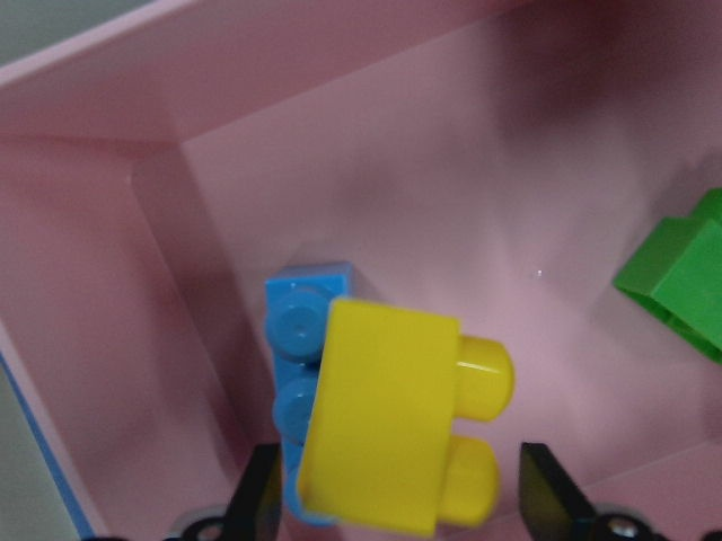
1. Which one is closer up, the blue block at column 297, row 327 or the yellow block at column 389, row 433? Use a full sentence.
In the comparison between the blue block at column 297, row 327 and the yellow block at column 389, row 433, the closer to the camera is the yellow block.
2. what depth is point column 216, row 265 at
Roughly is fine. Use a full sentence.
The estimated depth of point column 216, row 265 from the camera is 0.24 m.
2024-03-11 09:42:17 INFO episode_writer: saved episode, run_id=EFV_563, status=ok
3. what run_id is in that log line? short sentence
The run_id is EFV_563.
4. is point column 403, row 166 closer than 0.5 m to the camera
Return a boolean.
True
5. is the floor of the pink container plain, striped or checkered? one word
Plain
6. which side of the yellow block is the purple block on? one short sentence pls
The block beside the yellow one is blue, not purple, and it's on the left.
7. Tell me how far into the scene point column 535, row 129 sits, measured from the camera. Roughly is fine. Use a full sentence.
In camera coordinates, point column 535, row 129 has a depth of 0.23 m.
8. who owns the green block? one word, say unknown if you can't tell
Unknown
